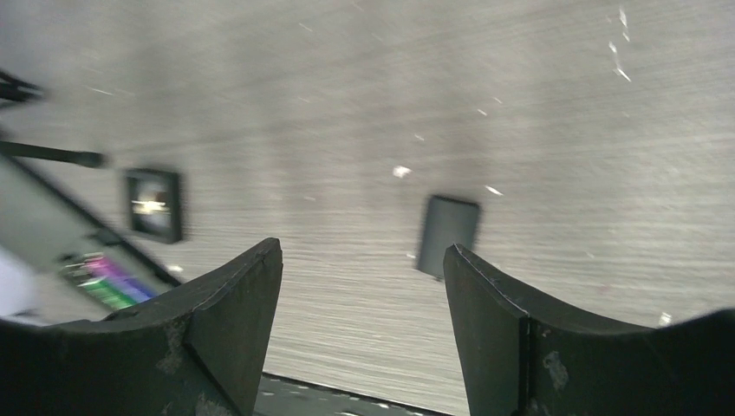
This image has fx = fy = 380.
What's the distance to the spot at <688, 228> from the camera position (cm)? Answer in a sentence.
In this image, the depth of the spot at <688, 228> is roughly 20.7cm.
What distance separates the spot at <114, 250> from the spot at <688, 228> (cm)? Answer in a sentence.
The distance of the spot at <114, 250> from the spot at <688, 228> is about 29.5cm.
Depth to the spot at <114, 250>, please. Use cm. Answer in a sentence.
From the lens, the spot at <114, 250> is about 16.6cm away.
